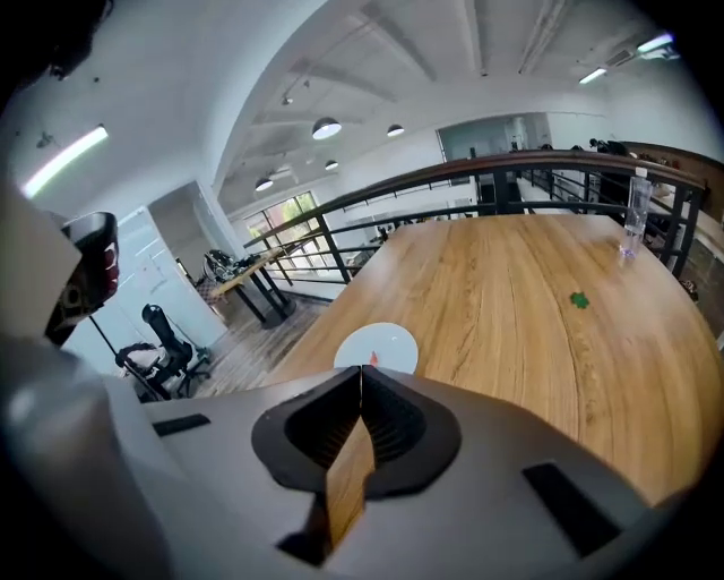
For this image, is the spot at pixel (269, 170) less than 11 metres away from the camera? Yes or no? Yes.
For this image, is the wooden table at (510, 305) less than 0.1 metres away from the camera? Yes or no? No.
For this image, is the small orange-red shrimp at (372, 358) less than 0.4 metres away from the camera? Yes or no? Yes.
For this image, is the railing at (476, 182) less than 8 metres away from the camera? Yes or no? Yes.
For this image, is the spot at pixel (405, 134) less than 3 metres away from the camera? Yes or no? No.
